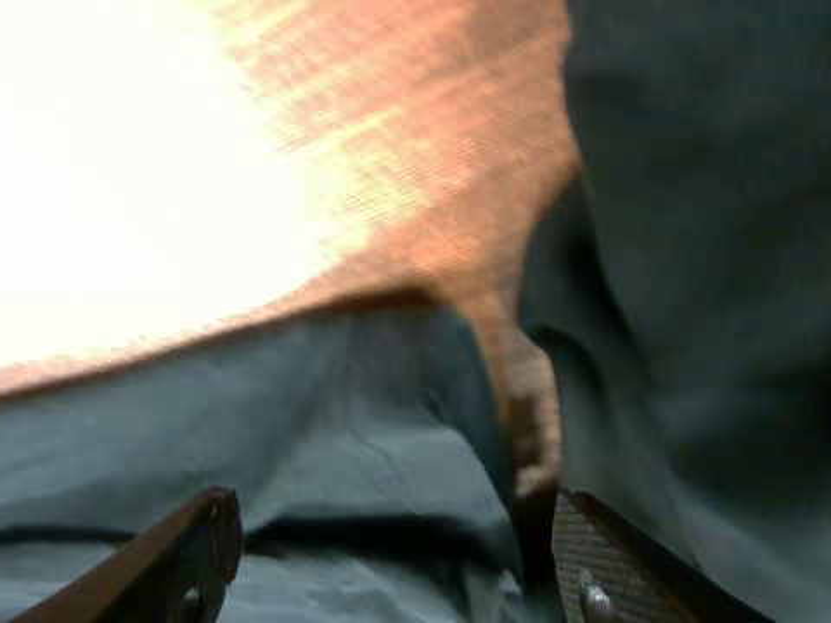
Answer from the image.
Input: Project the fingertip-to-dark garment at (731, 208) vector onto the approach axis: how long is it? I need it in inches.
Output: 0.5 inches
Input: Determine the lateral and vertical displacement of the end effector required to align it with the dark garment at (731, 208) in the tool frame. I need it in inches.
Output: Right by 2.0 inches; up by 2.0 inches
